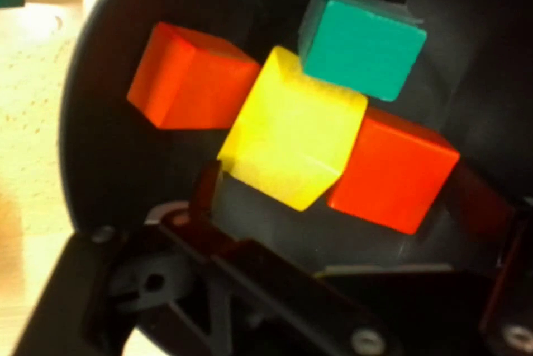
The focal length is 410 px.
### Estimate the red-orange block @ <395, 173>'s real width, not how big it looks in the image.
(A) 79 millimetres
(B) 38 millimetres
B

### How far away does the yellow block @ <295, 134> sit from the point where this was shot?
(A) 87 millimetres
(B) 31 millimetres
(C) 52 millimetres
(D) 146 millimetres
D

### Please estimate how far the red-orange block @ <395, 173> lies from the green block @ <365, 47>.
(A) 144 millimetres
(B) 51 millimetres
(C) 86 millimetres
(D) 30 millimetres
B

